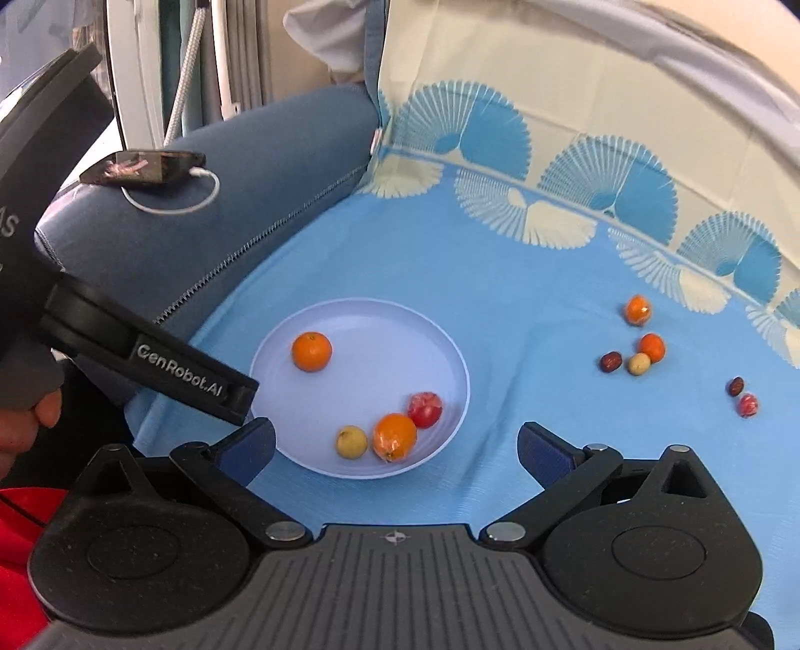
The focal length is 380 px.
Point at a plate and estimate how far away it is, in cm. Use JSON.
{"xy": [390, 353], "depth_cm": 37.0}
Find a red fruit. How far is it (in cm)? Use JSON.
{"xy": [426, 405], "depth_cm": 31.0}
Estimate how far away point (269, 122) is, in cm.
45.4
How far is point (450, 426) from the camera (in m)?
0.304
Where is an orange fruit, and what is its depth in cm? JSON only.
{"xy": [312, 350], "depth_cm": 33.8}
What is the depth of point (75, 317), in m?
0.081
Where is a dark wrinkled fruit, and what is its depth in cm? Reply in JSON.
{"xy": [609, 362], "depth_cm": 37.3}
